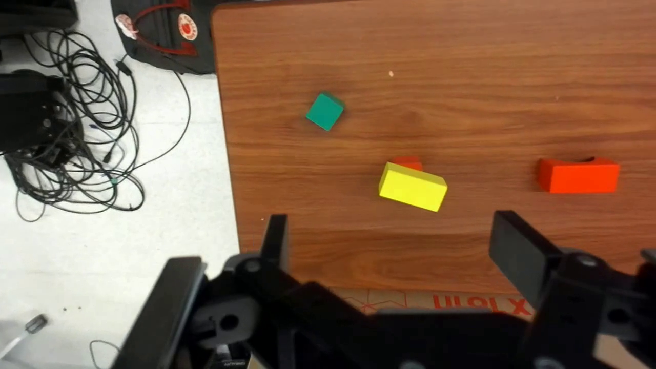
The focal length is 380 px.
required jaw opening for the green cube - 0.029m
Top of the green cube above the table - 0.030m
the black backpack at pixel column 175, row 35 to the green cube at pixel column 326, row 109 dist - 0.860m
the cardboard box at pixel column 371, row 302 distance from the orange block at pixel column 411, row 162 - 0.187m
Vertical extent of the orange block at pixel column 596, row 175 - 0.031m
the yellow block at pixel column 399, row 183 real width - 0.035m
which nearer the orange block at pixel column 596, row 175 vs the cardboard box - The orange block
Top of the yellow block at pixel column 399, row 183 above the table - 0.068m
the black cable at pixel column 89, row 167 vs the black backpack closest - The black backpack
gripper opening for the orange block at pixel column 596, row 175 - 0.032m
